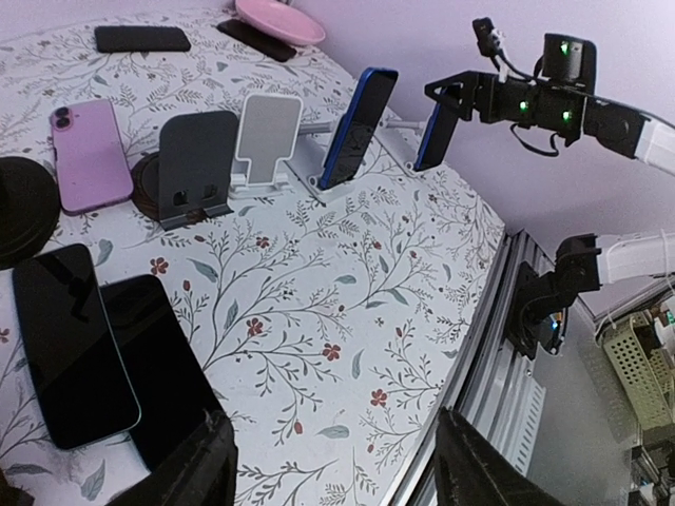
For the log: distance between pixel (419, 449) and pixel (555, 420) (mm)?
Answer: Approx. 274 millimetres.
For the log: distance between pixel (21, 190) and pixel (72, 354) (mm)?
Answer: Approx. 152 millimetres.
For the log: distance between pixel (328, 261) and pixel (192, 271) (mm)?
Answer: Approx. 141 millimetres.
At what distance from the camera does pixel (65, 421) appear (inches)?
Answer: Approx. 6.7 inches.
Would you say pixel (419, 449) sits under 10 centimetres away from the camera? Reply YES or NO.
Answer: NO.
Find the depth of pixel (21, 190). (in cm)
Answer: Approx. 22.2 centimetres.
